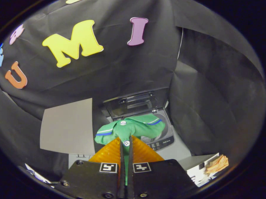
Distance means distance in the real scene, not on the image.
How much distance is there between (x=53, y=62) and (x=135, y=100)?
64.4 centimetres

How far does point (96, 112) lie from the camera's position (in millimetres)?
495

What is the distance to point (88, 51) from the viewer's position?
0.49 m

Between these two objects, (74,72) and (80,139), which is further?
(74,72)

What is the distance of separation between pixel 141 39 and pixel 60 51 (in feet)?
1.85

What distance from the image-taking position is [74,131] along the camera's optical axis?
0.34 meters

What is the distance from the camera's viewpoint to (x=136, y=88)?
1033mm

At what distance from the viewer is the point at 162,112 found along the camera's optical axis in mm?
639

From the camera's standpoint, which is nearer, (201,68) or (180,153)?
(201,68)

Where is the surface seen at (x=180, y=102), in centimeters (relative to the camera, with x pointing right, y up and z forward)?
(50.4, -4.1, 92.4)

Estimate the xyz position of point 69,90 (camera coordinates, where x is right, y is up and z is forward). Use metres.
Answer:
(-0.574, 0.095, 0.722)

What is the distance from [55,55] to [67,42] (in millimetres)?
133

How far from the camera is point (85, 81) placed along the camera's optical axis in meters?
0.72

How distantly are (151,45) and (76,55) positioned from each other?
0.56m

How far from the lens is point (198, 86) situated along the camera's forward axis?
611 millimetres

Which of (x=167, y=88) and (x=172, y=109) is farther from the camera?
(x=172, y=109)

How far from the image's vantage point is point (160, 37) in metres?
0.54

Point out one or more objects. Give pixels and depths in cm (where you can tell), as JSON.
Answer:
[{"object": "drum", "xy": [149, 137]}, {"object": "washing machine", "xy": [169, 140], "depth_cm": 52.7}, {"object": "green garment", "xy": [130, 128]}, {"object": "flat grey panel", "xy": [67, 126], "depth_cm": 35.4}]
